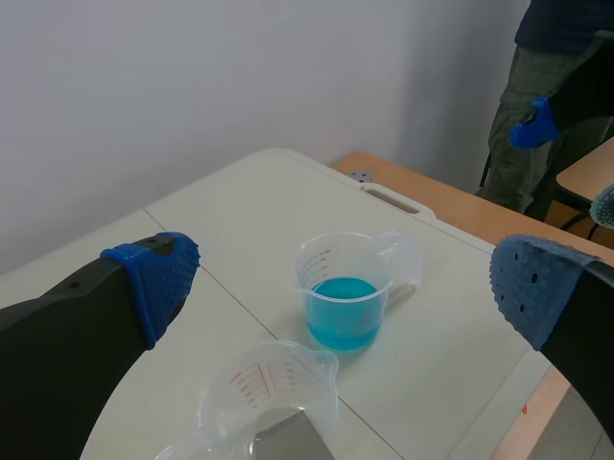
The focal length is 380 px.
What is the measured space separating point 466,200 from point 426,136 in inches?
19.67

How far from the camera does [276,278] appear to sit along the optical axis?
45.5 cm

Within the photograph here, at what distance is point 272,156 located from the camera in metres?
0.685

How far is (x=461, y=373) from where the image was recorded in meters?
0.343

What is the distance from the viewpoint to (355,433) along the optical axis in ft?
1.024

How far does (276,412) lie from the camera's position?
0.328 m

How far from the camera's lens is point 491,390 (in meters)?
0.328

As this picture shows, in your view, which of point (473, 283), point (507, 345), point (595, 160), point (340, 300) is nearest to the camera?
point (340, 300)

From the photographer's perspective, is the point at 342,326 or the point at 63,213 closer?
the point at 342,326

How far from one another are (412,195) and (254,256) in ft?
1.899

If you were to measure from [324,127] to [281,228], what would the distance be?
535mm

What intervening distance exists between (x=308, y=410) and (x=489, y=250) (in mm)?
288

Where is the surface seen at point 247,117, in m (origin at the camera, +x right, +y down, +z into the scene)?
(-0.134, -0.260, 0.814)

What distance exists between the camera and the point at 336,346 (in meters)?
0.363

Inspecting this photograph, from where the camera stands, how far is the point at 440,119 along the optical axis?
134.8 centimetres

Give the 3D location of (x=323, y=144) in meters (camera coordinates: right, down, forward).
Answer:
(0.037, -0.248, 1.004)

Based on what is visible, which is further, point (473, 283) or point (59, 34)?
point (59, 34)
